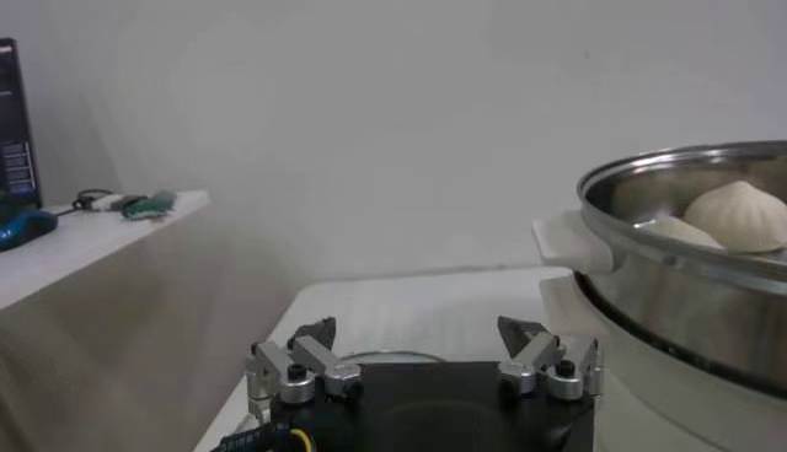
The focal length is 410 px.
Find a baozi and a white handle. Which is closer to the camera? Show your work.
Baozi: at (735, 213), depth ≈ 34.0 cm
White handle: at (572, 248), depth ≈ 28.6 cm
Comparison: 28.6 < 34.0
Answer: white handle
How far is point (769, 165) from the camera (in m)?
0.38
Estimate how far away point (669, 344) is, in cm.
24.2
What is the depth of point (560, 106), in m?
0.59
